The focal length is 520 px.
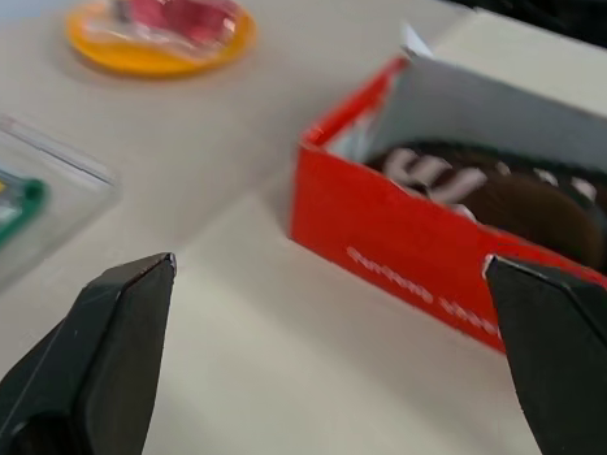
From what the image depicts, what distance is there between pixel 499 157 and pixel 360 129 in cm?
9.2

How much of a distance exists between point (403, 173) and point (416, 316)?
0.290ft

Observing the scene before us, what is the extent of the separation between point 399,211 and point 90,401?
22.0 centimetres

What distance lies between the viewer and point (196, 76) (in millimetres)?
488

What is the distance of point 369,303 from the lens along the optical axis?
0.972 ft

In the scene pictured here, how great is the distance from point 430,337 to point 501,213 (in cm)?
8.0

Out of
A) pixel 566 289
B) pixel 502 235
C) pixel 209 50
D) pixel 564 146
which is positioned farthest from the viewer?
pixel 209 50

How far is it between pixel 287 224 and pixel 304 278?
0.05 metres

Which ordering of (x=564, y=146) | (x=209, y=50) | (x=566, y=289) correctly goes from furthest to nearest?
1. (x=209, y=50)
2. (x=564, y=146)
3. (x=566, y=289)

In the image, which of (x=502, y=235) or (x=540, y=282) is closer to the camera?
(x=540, y=282)

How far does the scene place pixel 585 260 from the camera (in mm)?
271

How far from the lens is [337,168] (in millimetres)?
271

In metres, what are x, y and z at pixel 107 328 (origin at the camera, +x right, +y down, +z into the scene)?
(-0.027, 0.014, 0.068)

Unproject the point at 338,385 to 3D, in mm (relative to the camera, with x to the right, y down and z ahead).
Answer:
(18, 80, 256)

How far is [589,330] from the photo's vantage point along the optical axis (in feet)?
0.23

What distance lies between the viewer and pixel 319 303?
0.29m

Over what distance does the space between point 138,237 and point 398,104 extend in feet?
0.64

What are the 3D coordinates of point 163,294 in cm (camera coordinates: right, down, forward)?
(-2.6, 1.3, 9.4)

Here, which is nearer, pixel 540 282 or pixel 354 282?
pixel 540 282

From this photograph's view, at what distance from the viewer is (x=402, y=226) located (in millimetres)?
269

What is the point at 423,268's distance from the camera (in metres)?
0.28

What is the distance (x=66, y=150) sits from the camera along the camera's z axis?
0.38 m

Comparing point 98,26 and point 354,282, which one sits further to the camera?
point 98,26
